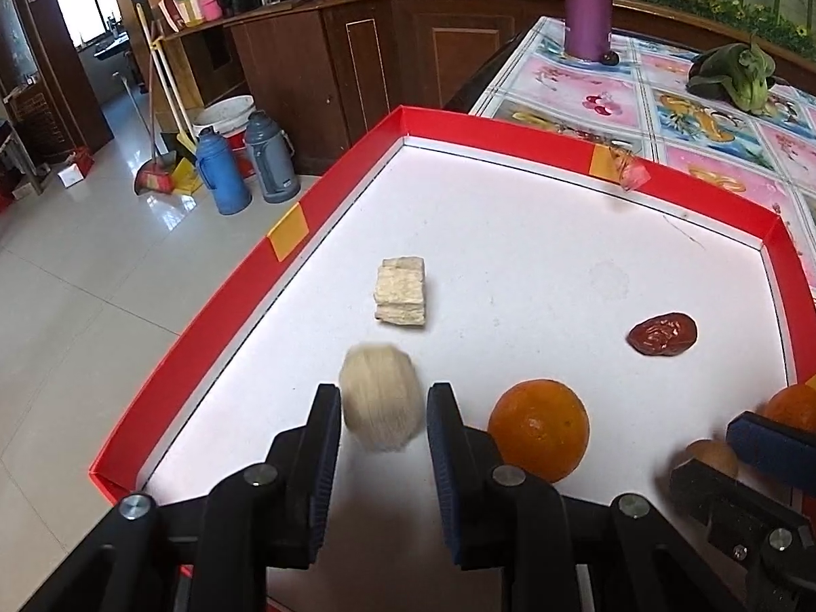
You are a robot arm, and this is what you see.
Query: Compared with the purple bottle at (583, 45), does the pale beige chunk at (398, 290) need the focus ring turned more toward minimum focus?
Result: yes
Query: Ignoring the half of the frame that the part of the red-rimmed white tray at (545, 260) is missing from, which half remains to look at, left or right?
Result: right
Query: Adding atmospheric haze in post, where far objects fade toward gray, which of the purple bottle at (583, 45) or the pale beige chunk would keep more of its original color?
Result: the pale beige chunk
Query: To start with the rightmost of the two items in the image, which should the arm pick up, the purple bottle at (583, 45) or the pale beige chunk?
Result: the purple bottle
Query: Does dragging the red-rimmed white tray at (545, 260) rightward take it away from the middle of the image?
Result: yes
Query: Claim one: the pale beige chunk sits left of the purple bottle at (583, 45). Claim two: the pale beige chunk sits right of the purple bottle at (583, 45). Which claim is true, the first claim or the second claim?
Result: the first claim
